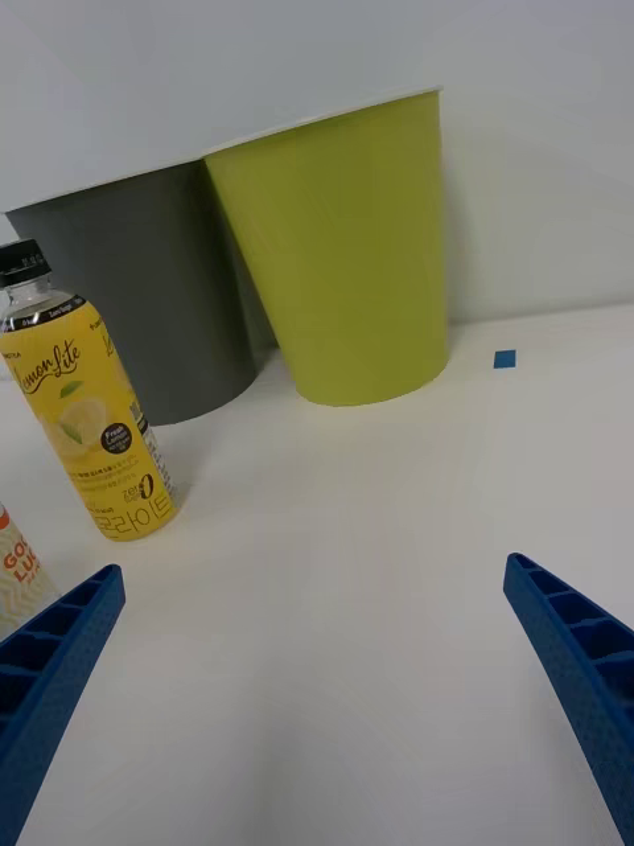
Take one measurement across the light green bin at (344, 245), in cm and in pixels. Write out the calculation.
Physical size ≈ 22.5 cm
Edges: (320, 121), (395, 395)
Size in pixels = √((395 − 320)² + (395 − 121)²) = 284 px
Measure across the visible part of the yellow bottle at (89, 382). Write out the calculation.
Physical size ≈ 6.1 cm
Edges: (34, 411), (122, 365)
Size in pixels = √((122 − 34)² + (411 − 365)²) = 99 px
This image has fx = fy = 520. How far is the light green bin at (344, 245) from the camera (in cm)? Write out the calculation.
Distance = focal length × physical size ÷ size in pixels = 520 × 22.5 ÷ 284 = 41.2 cm
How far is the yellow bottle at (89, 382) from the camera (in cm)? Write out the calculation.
Distance = focal length × physical size ÷ size in pixels = 520 × 6.1 ÷ 99 = 32.0 cm
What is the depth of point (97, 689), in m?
0.27
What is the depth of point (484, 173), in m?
0.50
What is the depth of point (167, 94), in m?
0.54
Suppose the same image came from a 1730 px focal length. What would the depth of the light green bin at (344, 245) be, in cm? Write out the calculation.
Distance = focal length × physical size ÷ size in pixels = 1730 × 22.5 ÷ 284 = 137.1 cm
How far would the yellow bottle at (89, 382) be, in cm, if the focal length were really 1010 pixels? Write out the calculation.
Distance = focal length × physical size ÷ size in pixels = 1010 × 6.1 ÷ 99 = 62.2 cm
